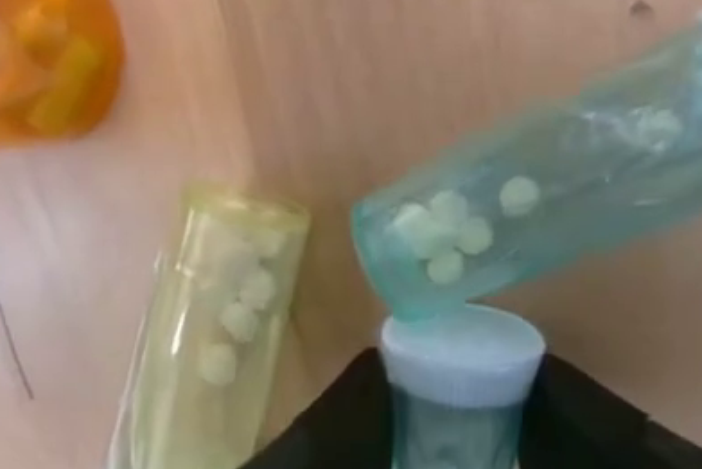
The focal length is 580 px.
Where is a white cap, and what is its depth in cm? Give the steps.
Pixel: (462, 356)
Endpoints: (383, 356), (541, 356)
Size in pixels = 541 - 383 = 158 px
Actual size ≈ 2.4 cm
Distance from the camera = focal length × actual size / size in pixels = 580 × 2.4 / 158 = 8.8 cm
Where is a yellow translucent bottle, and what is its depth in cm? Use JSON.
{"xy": [218, 347], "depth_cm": 10.5}
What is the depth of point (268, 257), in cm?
10.1
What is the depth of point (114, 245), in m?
0.115
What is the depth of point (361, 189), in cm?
10.3
